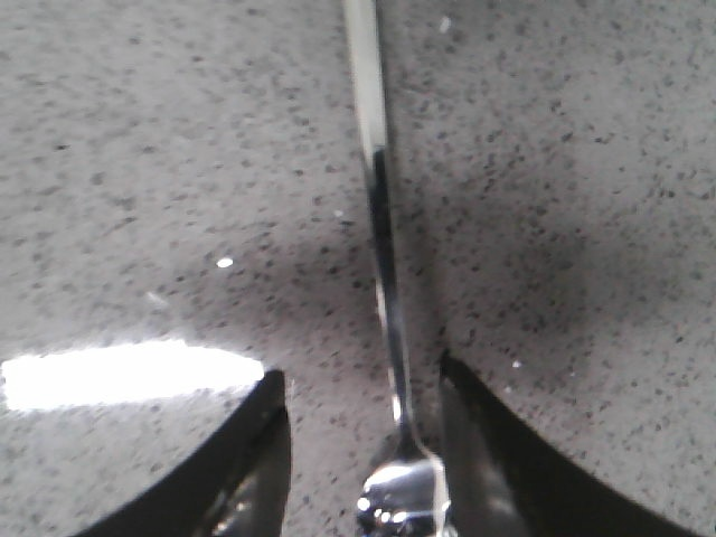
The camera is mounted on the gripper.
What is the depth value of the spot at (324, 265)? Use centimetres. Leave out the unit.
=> 17
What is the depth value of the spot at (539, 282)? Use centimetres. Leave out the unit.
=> 17
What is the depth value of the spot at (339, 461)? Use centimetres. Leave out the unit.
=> 18
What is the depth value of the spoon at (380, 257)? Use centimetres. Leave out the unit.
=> 17
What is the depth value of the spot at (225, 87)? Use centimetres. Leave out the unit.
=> 16
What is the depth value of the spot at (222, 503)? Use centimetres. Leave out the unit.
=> 7
